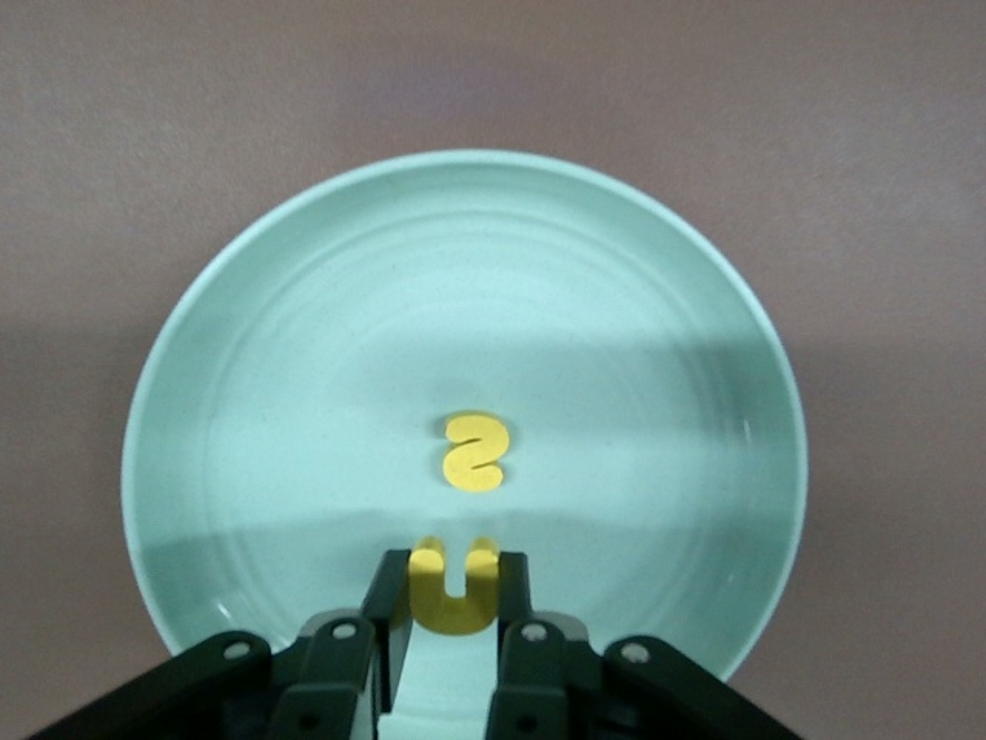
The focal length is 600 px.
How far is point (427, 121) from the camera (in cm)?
17.9
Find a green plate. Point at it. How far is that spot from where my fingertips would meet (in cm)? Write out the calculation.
Where the fingertips would meet: pixel (457, 589), depth ≈ 16.4 cm
Green plate: pixel (422, 289), depth ≈ 18.1 cm
Ahead = object depth - fingertip depth = 18.1 - 16.4 = 1.7 cm
Right of the fingertips ≈ -1.2 cm
Down from the fingertips ≈ -8.5 cm
Distance = √(ahead² + right² + down²) = √(1.7² + (-1.2)² + (-8.5)²) = 8.8 cm
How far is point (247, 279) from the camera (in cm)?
16.2
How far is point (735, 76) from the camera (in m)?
0.18
